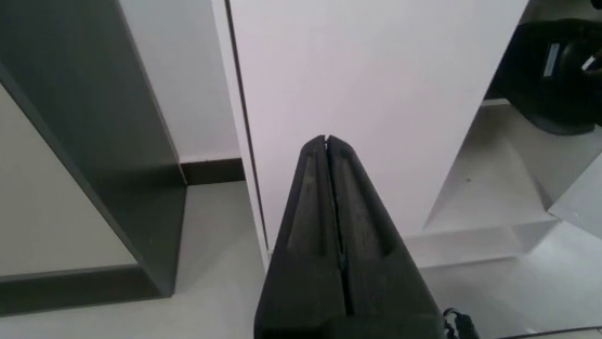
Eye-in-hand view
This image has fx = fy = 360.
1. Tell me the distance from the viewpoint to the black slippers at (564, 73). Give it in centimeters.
41.0
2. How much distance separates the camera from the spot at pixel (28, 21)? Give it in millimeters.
289
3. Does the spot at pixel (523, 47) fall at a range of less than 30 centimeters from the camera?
no
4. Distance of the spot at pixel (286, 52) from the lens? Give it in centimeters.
27.3
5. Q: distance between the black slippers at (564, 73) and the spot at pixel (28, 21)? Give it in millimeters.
551
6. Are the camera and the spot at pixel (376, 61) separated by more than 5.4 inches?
yes
